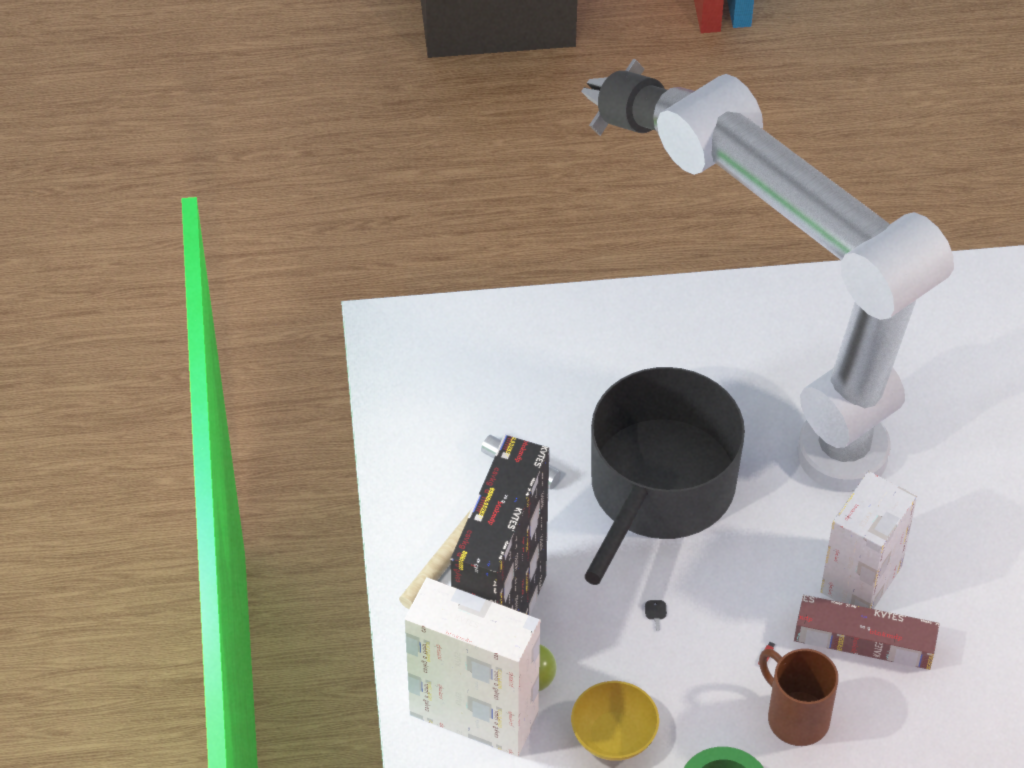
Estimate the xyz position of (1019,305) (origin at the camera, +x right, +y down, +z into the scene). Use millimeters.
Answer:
(710, -110, 3862)

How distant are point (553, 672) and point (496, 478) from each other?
290 millimetres

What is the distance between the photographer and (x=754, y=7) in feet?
16.67

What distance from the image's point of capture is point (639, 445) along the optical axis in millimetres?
3712

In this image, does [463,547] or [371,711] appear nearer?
[463,547]

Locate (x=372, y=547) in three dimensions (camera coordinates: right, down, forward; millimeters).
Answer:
(-183, 214, 3618)

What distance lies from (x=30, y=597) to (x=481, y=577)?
1.27 metres

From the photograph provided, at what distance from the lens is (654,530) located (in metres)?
3.61

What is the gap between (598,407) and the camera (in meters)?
3.62

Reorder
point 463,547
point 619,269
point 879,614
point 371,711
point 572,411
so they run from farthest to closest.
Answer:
point 619,269, point 371,711, point 572,411, point 879,614, point 463,547

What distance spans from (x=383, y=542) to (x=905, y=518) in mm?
682

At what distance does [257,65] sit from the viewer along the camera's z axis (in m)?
4.99

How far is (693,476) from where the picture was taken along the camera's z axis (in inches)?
144.98

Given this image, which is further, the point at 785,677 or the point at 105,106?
the point at 105,106

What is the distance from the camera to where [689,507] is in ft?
11.72

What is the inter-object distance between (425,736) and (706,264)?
4.889 feet

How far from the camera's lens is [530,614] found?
355.7 centimetres

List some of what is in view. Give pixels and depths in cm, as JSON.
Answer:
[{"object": "bowl", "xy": [615, 720], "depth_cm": 346.1}]
